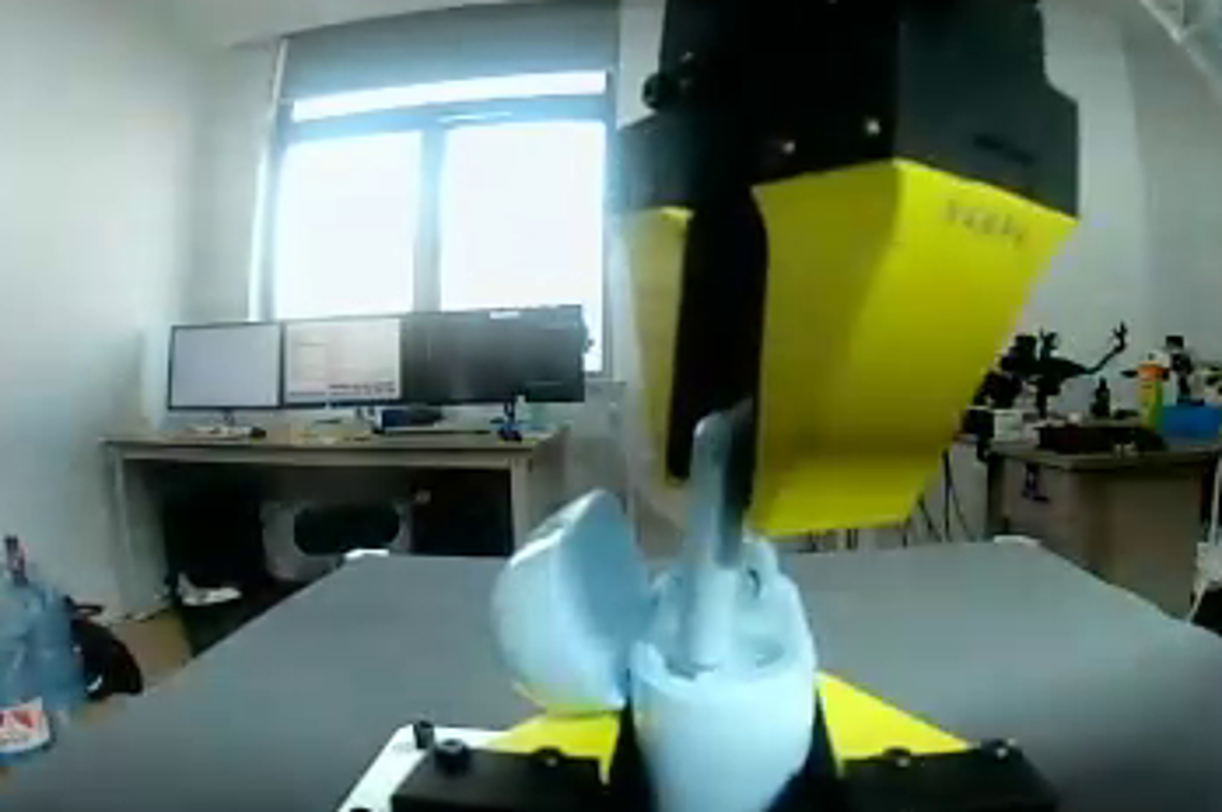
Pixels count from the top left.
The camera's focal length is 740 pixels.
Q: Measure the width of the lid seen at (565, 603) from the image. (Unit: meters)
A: about 0.020 meters
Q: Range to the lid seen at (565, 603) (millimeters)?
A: about 88 millimeters
